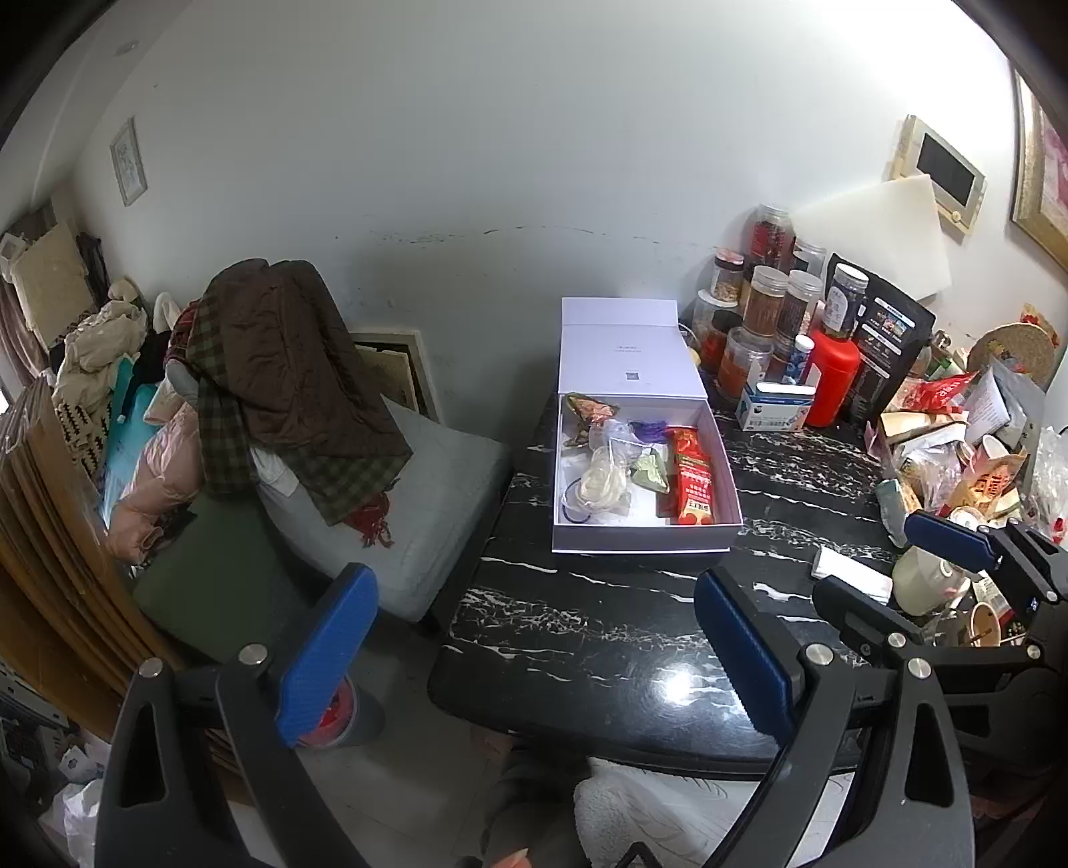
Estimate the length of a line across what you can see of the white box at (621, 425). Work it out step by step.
Physical size ≈ 23.1 cm
Opposite edges: (557, 425), (716, 426)
Size in pixels = √((716 - 557)² + (426 - 425)²) = 159 px
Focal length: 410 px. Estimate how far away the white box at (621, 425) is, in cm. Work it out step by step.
Distance = focal length · physical size / size in pixels = 410 · 23.1 / 159 = 59.6 cm
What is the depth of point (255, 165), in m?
0.725
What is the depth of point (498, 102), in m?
0.555
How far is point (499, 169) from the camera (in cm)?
66.4
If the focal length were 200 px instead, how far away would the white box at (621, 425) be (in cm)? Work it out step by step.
Distance = focal length · physical size / size in pixels = 200 · 23.1 / 159 = 29.1 cm
